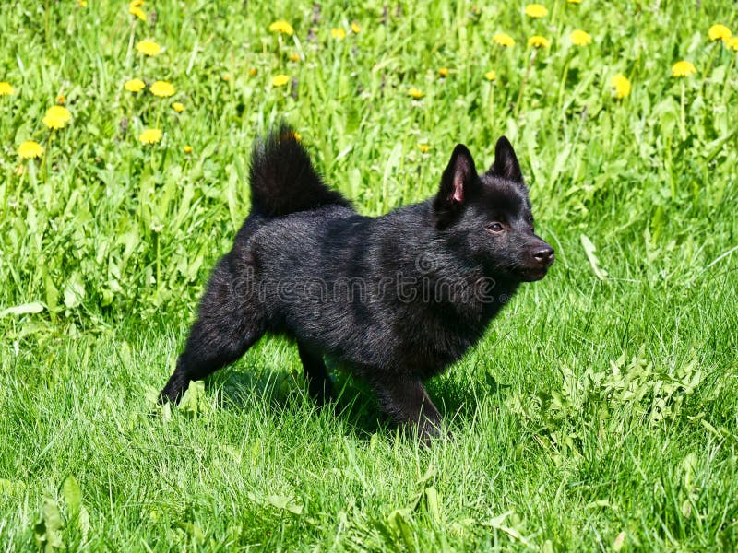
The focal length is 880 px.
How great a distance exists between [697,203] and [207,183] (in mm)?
2892

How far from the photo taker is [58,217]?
4.66 m

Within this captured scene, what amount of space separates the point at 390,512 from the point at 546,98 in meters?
4.13

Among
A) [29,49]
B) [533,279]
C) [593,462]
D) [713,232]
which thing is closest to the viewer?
[593,462]

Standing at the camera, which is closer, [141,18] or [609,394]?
[609,394]

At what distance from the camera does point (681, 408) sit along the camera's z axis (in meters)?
3.09

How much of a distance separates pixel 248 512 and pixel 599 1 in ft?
19.5

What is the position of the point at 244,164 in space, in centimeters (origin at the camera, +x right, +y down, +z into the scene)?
(-73, -66, 521)

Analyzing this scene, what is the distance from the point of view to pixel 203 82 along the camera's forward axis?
588 centimetres

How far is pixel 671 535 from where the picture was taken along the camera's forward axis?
2.43 m

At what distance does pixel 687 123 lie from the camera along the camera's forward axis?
18.8ft

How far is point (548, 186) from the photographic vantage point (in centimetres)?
530

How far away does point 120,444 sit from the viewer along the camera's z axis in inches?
127

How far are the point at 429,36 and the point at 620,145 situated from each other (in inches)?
70.8

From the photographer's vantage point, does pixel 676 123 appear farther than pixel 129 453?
Yes

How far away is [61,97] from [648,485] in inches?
167

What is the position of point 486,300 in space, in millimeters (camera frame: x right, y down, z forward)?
(449, 90, 3363)

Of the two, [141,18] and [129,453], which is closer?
[129,453]

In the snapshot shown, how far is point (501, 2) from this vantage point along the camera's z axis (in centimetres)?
704

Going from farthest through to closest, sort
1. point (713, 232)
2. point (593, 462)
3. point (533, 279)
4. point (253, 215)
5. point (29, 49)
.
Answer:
point (29, 49), point (713, 232), point (253, 215), point (533, 279), point (593, 462)

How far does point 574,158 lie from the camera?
5477mm

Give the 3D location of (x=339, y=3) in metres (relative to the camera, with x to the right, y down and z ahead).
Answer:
(-0.23, -2.20, 7.07)

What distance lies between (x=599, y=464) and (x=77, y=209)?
3.24 meters
